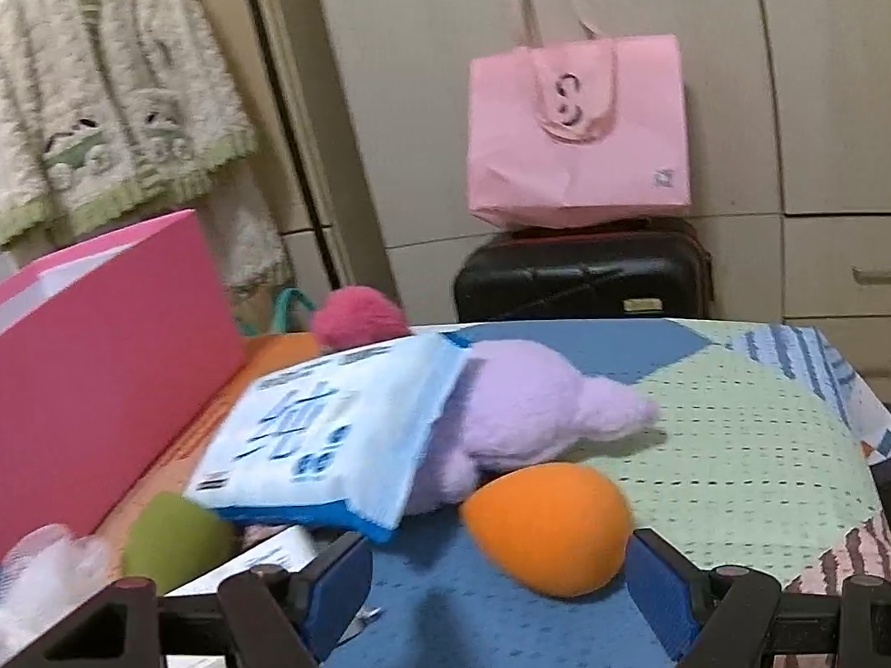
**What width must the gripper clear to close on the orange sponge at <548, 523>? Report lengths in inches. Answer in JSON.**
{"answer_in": 2}

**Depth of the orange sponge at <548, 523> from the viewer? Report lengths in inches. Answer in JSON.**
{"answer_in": 7}

